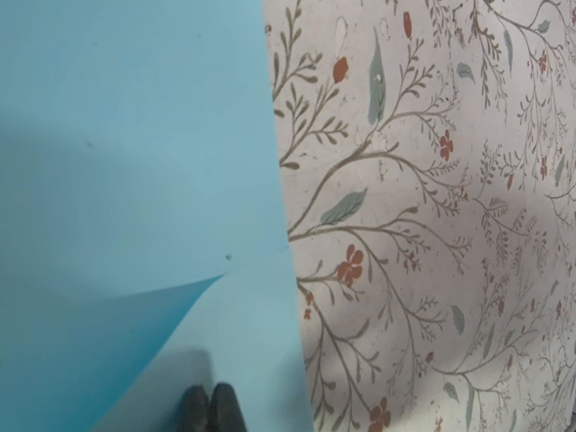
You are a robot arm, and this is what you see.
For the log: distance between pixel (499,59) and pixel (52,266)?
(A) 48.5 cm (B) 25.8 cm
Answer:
(B)
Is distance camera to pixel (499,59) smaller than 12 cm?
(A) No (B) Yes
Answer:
(A)
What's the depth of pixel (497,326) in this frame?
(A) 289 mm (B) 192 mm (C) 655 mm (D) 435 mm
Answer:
(A)
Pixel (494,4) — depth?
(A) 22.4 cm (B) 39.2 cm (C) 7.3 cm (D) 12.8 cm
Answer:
(A)
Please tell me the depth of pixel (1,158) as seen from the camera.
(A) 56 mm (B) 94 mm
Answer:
(A)
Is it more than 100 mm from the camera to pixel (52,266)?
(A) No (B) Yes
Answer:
(A)
